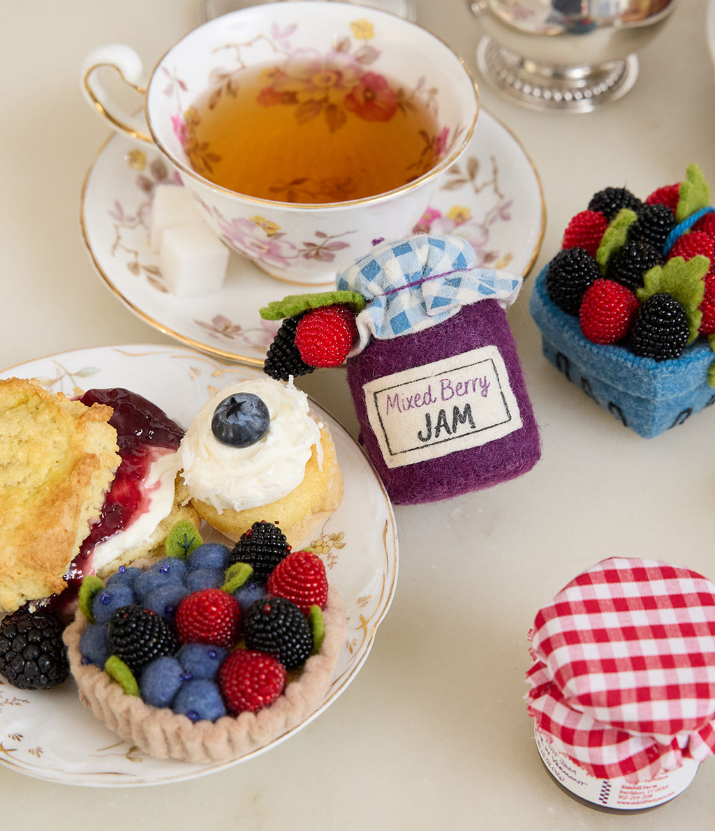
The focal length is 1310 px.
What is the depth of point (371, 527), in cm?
36.3
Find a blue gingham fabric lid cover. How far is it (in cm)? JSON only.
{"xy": [419, 285], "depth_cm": 35.9}
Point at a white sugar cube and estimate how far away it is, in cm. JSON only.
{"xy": [193, 260], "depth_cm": 40.9}
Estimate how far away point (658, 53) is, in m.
0.508
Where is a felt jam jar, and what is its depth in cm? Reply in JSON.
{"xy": [437, 371], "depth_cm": 35.8}
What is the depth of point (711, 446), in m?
0.402
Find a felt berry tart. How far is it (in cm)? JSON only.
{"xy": [206, 648], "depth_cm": 31.5}
